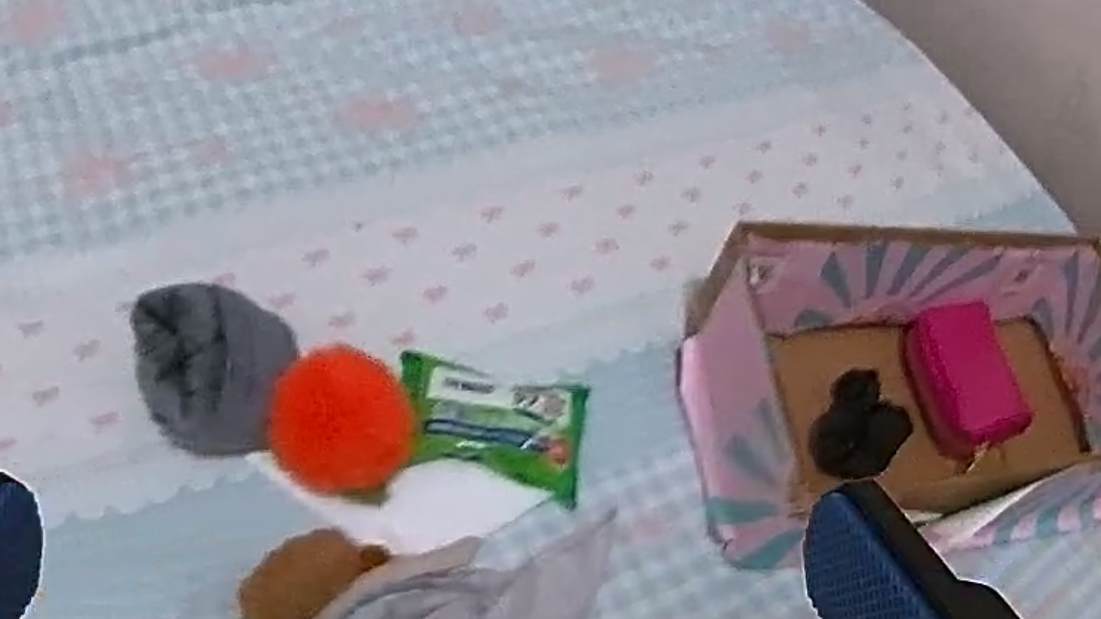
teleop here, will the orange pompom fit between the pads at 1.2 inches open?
no
